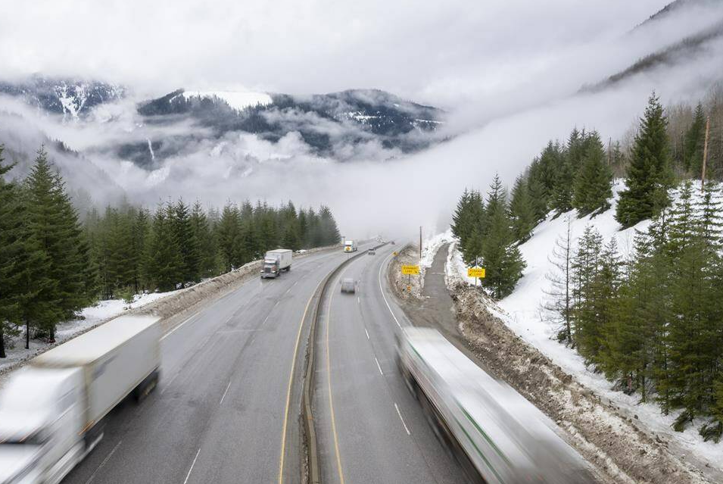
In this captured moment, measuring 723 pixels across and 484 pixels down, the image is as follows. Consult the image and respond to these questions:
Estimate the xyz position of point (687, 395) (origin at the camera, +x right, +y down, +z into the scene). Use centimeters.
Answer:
(1372, 658, 1918)

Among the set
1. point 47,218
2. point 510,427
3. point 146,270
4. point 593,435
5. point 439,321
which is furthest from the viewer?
point 146,270

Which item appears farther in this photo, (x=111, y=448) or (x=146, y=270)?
(x=146, y=270)

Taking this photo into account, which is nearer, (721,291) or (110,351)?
(110,351)

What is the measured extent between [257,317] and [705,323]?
2775 cm

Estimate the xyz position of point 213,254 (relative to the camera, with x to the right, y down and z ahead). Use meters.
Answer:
(-26.41, 2.43, 71.71)

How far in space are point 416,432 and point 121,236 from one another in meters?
56.6

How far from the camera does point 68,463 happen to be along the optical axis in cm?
1142

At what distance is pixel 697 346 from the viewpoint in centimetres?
1866

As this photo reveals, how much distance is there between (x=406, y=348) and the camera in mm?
20560

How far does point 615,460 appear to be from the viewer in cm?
1610

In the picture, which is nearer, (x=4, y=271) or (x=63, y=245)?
(x=4, y=271)

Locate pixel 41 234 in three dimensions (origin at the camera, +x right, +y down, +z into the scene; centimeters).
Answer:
(-2326, -52, 2800)

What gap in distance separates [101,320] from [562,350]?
35819mm

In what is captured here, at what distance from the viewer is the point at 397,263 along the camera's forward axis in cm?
7802

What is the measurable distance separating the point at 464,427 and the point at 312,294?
110 ft

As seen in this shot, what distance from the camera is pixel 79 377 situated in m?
12.2

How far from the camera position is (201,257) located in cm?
6189

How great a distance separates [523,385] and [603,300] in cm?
696

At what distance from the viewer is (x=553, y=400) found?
846 inches

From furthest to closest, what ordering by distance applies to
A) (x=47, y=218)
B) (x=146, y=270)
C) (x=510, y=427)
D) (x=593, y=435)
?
(x=146, y=270)
(x=47, y=218)
(x=593, y=435)
(x=510, y=427)

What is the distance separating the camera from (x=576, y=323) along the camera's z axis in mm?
27414

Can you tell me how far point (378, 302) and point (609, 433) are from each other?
2805cm
